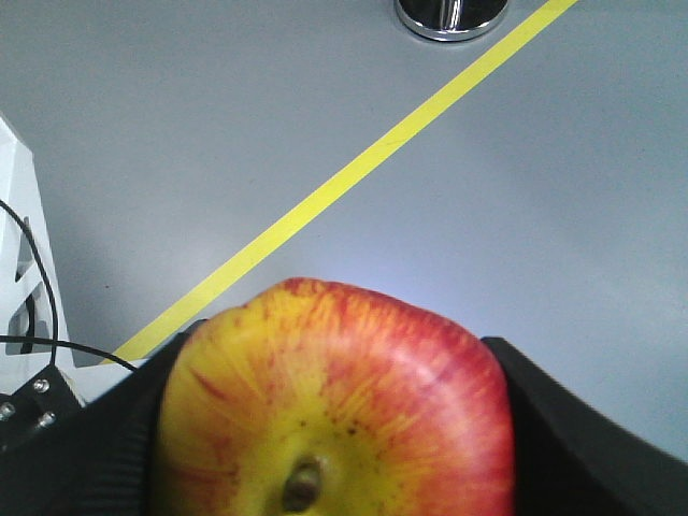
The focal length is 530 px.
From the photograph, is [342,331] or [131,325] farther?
[131,325]

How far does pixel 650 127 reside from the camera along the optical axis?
1.289 metres

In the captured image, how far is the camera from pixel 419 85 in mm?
1416

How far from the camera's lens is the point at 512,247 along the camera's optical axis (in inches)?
47.07

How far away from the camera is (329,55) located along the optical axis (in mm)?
1491

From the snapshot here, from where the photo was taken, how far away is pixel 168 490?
90 mm

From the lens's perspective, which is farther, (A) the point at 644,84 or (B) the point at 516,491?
(A) the point at 644,84

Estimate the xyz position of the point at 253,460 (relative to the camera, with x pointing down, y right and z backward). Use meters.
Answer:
(0.037, -0.016, -0.089)

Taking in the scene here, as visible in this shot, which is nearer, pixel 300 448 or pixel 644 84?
pixel 300 448

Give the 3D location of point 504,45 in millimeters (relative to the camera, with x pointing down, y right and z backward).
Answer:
(-528, 425, -1445)

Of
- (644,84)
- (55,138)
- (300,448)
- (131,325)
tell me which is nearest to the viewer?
(300,448)

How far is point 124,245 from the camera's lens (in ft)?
4.233

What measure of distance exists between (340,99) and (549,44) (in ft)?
1.894

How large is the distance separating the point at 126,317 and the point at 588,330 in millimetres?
1009

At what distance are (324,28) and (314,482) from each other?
5.209 feet

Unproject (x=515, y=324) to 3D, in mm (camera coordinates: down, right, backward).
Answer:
(177, 355, -1125)

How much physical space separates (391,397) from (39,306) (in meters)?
0.567

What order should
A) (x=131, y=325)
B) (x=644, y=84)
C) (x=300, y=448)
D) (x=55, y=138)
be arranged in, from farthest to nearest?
1. (x=55, y=138)
2. (x=644, y=84)
3. (x=131, y=325)
4. (x=300, y=448)

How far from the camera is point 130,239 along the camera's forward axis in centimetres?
129.6

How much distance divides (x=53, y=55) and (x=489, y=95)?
127.4cm

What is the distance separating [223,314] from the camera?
10.0 cm

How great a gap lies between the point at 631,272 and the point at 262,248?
32.21 inches

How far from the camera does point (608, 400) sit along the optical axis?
1.047 m
